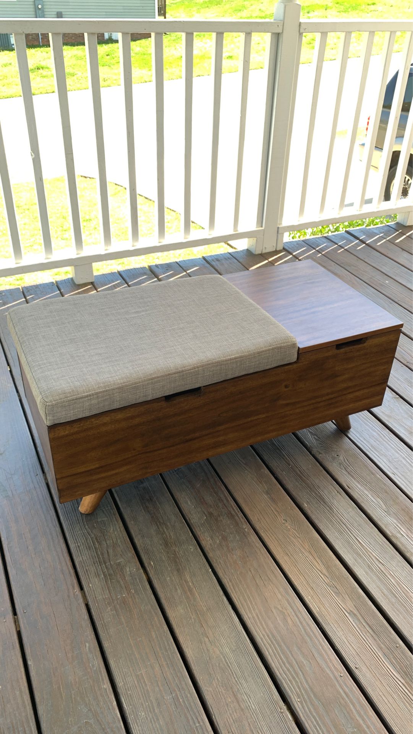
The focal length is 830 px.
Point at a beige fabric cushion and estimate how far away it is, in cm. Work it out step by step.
Position in the image: (142, 343)
Endpoints: (21, 359), (283, 328)
Apparent size = √((283 - 21)² + (359 - 328)²) = 264 px
Physical size ≈ 60.9 cm
Depth = focal length × physical size / apparent size = 830 × 60.9 / 264 = 191.5 cm
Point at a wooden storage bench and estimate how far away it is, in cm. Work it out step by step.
Position in the image: (214, 406)
Endpoints: (35, 418), (399, 323)
Apparent size = √((399 - 35)² + (418 - 323)²) = 376 px
Physical size ≈ 90.1 cm
Depth = focal length × physical size / apparent size = 830 × 90.1 / 376 = 198.9 cm
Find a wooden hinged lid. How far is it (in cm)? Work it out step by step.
Position in the image: (313, 304)
Endpoints: (225, 275), (400, 328)
Apparent size = √((400 - 225)² + (328 - 275)²) = 183 px
Physical size ≈ 47.6 cm
Depth = focal length × physical size / apparent size = 830 × 47.6 / 183 = 215.9 cm
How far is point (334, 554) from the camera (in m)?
1.917
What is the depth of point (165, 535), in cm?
193.8
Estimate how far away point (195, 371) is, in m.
1.844
